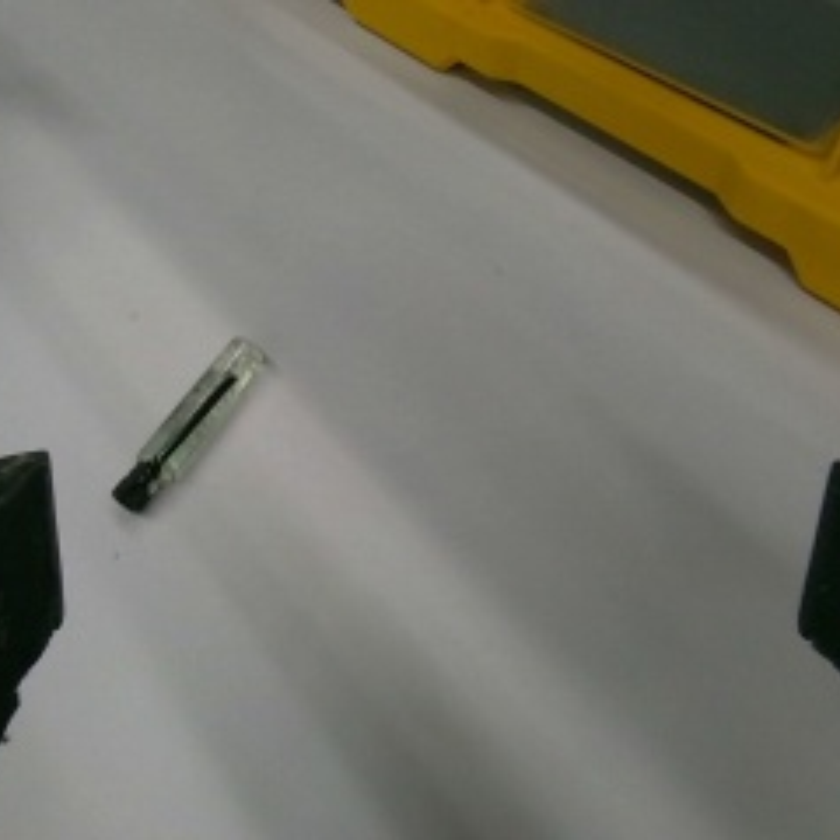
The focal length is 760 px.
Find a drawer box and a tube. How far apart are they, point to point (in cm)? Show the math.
Drawer box: pixel (838, 211), depth ≈ 18.2 cm
Tube: pixel (190, 425), depth ≈ 19.3 cm
Gap across the image ≈ 16.6 cm
Depth gap = 19.3 - 18.2 = 1.1 cm
Distance = √(gap across the image² + depth gap²) = √(16.6² + 1.1²) = 16.6 cm
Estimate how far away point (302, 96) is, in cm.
27.2
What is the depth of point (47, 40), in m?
0.32
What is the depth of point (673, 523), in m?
0.17
